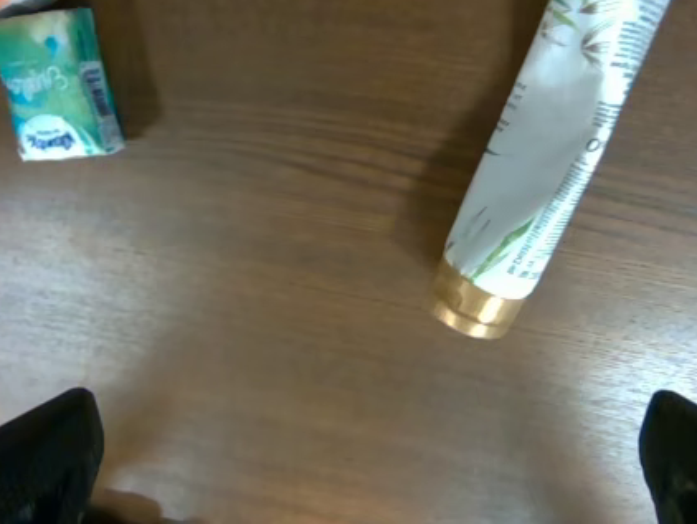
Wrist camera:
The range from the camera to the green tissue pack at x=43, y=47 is 26.6 centimeters.
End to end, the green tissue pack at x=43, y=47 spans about 7.3 centimeters.
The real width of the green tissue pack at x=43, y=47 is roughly 5.0 centimeters.
